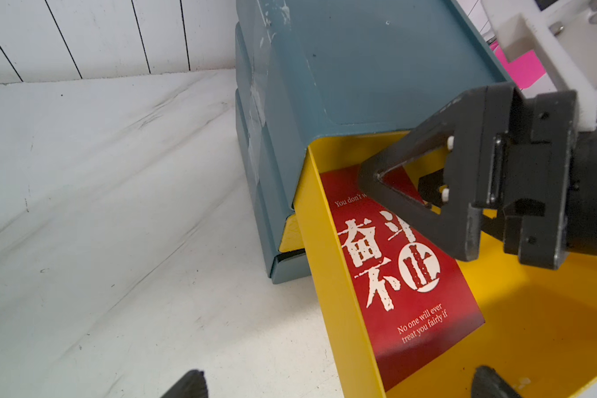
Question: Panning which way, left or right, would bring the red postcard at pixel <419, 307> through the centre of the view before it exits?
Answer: right

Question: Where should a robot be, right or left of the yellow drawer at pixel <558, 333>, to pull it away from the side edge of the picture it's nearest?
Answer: left

